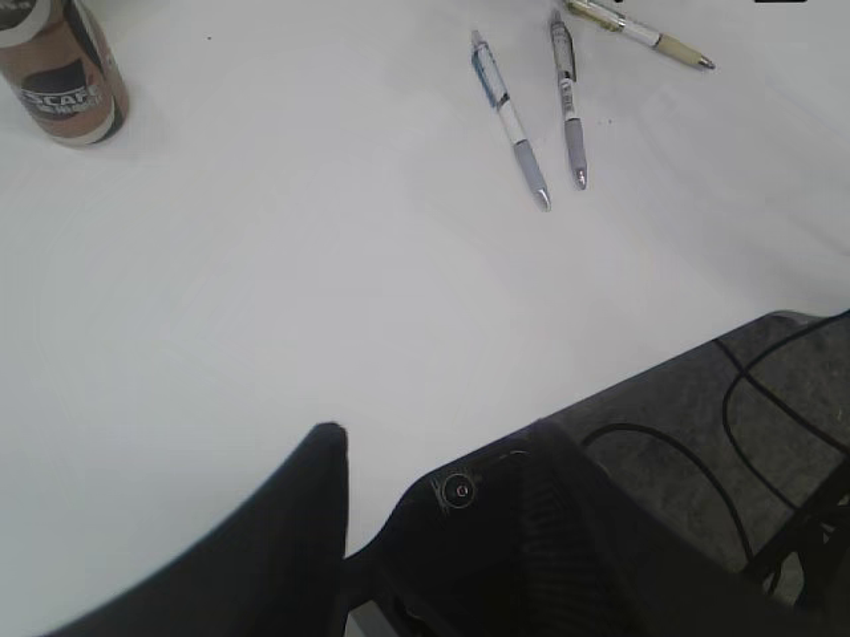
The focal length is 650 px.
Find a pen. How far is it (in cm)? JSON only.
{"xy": [485, 67], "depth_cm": 48.5}
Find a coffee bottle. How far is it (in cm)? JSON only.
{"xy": [57, 65], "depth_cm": 33.7}
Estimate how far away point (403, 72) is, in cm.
47.6
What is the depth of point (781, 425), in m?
1.414
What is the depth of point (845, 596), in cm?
47.4
